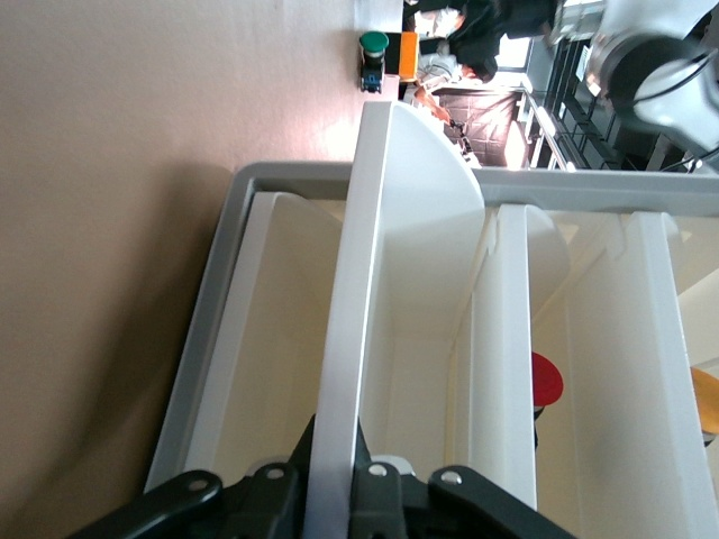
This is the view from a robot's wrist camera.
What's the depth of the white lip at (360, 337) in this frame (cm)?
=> 13.5
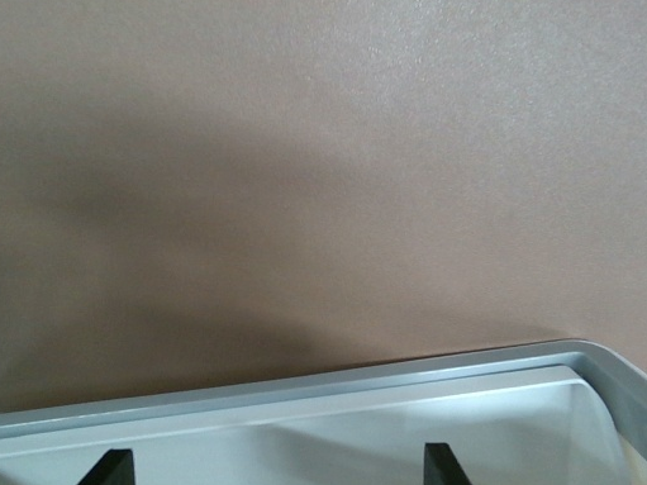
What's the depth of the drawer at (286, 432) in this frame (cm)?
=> 18.3
